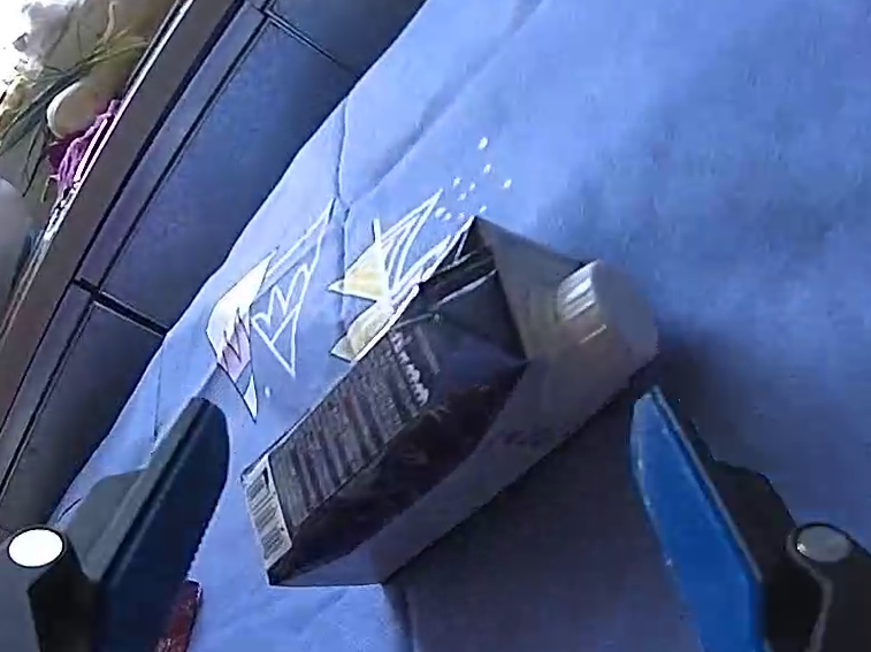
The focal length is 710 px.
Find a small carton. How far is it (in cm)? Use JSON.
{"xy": [514, 343], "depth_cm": 15.5}
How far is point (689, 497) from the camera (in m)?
0.091
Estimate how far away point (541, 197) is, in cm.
23.4
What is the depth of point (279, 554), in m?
0.188
